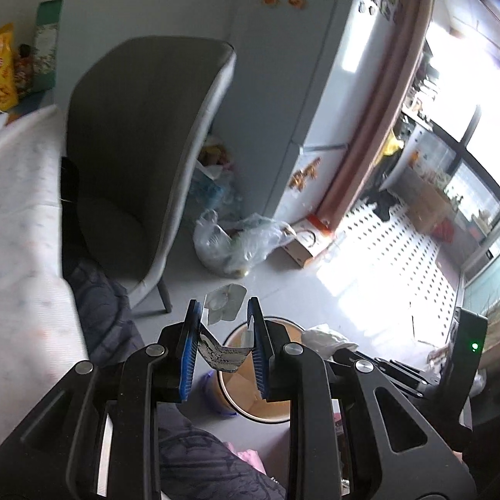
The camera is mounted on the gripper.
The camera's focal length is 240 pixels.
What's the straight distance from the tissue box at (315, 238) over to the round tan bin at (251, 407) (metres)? 0.87 m
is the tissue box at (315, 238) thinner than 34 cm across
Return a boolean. true
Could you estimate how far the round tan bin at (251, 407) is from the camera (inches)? 22 in
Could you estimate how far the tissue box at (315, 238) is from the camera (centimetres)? 115 cm
